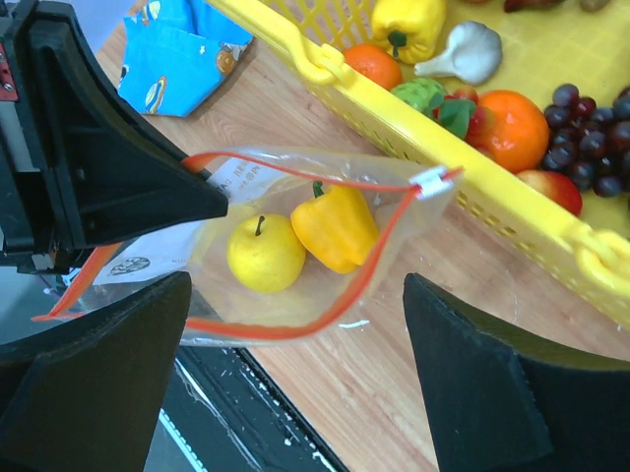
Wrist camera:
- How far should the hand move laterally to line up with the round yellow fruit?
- Looks like 0.037 meters to the left.
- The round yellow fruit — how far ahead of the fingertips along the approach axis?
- Around 0.141 meters to go.
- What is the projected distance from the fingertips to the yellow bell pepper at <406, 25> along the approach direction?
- The yellow bell pepper at <406, 25>: 0.309 meters.
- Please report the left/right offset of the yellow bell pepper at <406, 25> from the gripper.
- 0.097 meters to the right, more or less.
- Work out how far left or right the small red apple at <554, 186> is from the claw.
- Estimate: 0.205 meters to the right.
